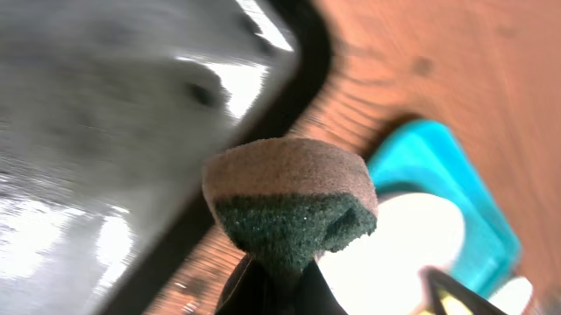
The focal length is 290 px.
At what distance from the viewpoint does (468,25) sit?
22.1cm

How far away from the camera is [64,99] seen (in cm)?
12.5

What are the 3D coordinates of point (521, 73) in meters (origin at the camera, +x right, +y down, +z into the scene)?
(0.235, -0.083, 0.277)

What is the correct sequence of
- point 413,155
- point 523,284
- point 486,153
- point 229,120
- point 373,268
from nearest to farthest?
point 229,120 < point 413,155 < point 373,268 < point 486,153 < point 523,284

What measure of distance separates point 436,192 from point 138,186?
0.27 meters

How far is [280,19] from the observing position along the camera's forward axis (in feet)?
0.49

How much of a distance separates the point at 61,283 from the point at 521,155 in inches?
18.13

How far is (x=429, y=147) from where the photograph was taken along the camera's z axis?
253mm

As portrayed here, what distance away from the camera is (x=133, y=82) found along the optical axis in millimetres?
134

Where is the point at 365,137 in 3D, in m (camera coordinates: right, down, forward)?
(0.065, -0.016, 0.220)

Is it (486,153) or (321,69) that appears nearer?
(321,69)

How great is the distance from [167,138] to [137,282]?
0.10 m

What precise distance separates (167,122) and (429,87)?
0.659ft

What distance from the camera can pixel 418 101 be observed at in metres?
0.23

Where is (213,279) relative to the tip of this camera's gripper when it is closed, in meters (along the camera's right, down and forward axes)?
(-0.049, 0.056, 0.114)

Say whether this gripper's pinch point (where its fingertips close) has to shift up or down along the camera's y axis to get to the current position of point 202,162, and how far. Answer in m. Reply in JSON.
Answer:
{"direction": "up", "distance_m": 0.031}

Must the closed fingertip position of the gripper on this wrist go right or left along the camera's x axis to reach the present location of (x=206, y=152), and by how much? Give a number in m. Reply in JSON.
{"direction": "left", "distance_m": 0.042}

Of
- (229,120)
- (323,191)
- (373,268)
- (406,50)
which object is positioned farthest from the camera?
(373,268)

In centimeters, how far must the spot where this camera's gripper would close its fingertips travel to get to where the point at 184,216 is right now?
9.7

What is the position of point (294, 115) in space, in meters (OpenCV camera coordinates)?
(0.008, -0.027, 0.183)

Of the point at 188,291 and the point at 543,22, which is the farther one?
the point at 543,22

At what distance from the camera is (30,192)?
133mm

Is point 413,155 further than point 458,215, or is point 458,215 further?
point 458,215

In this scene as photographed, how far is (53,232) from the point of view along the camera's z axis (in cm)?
14.4

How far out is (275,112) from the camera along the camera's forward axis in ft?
0.56

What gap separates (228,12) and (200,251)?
0.491ft

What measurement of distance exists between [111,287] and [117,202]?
0.194 feet
